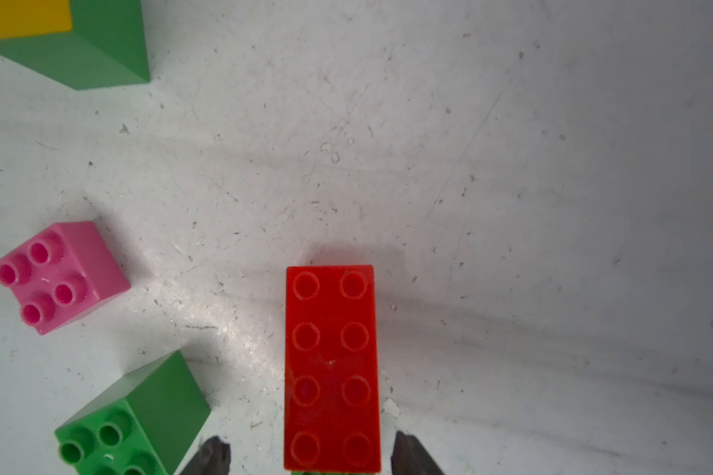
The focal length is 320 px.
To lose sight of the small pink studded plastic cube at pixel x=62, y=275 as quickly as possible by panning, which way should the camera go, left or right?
Right
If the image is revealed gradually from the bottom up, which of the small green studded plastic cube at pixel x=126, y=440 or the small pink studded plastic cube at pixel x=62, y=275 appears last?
The small pink studded plastic cube
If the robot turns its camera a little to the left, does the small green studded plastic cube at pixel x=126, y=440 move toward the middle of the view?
Yes
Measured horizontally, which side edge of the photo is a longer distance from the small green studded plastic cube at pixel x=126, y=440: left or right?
Right
